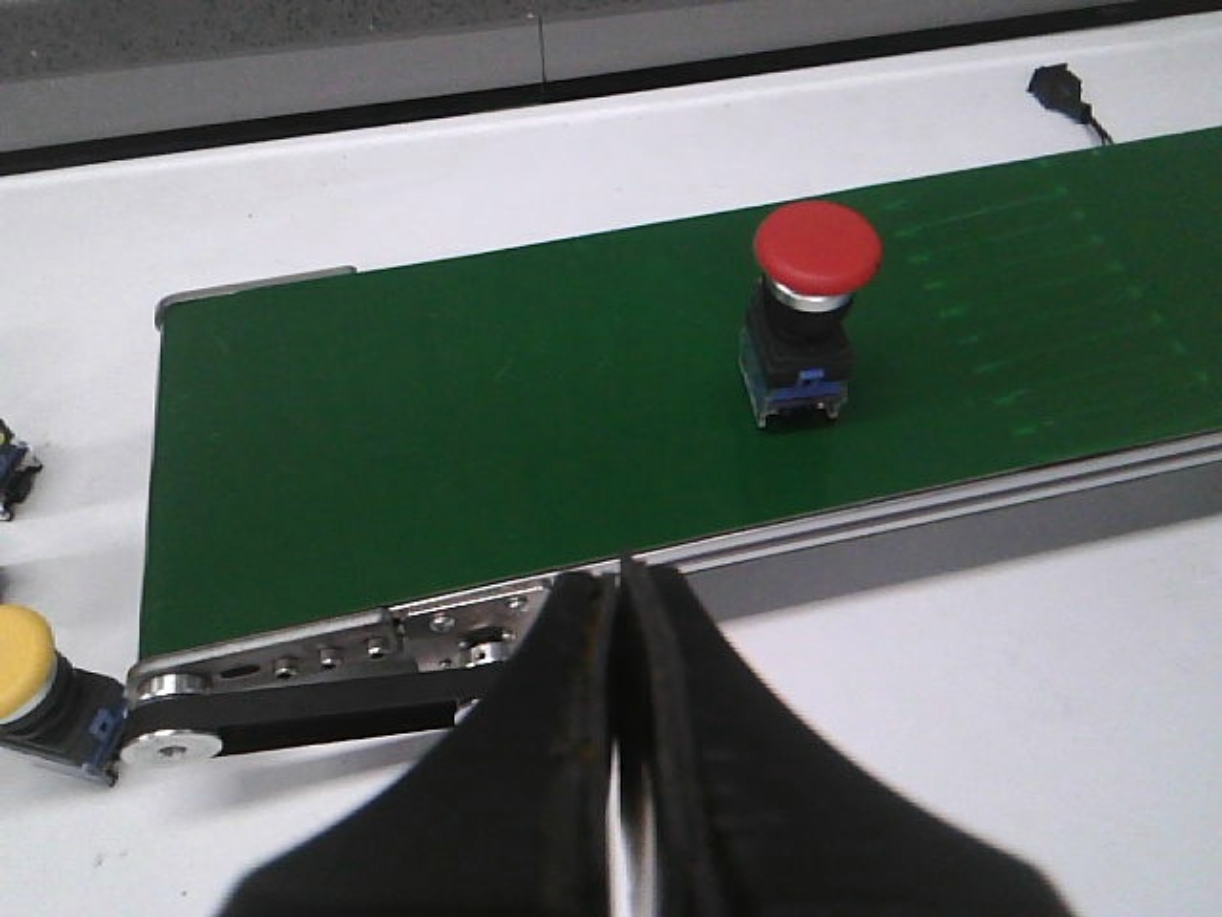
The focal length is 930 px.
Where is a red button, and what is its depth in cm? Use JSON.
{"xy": [816, 247], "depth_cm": 27.6}
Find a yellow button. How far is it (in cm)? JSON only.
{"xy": [27, 644], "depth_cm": 28.6}
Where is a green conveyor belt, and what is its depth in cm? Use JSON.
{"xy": [464, 421], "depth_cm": 34.0}
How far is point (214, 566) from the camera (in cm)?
30.7
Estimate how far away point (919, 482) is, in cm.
32.2
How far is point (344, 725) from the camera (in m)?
0.30
